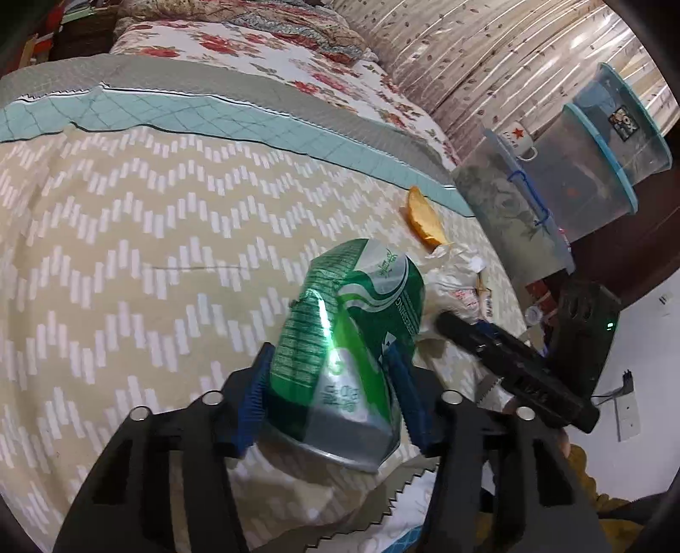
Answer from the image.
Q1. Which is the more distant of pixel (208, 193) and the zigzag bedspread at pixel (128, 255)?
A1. Pixel (208, 193).

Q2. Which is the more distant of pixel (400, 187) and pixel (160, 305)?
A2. Pixel (400, 187).

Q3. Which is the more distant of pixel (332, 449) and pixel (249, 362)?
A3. Pixel (249, 362).

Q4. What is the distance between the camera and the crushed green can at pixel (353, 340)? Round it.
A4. 4 inches.

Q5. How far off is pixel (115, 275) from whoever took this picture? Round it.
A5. 4 inches.

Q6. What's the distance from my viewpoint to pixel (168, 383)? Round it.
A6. 4 inches.

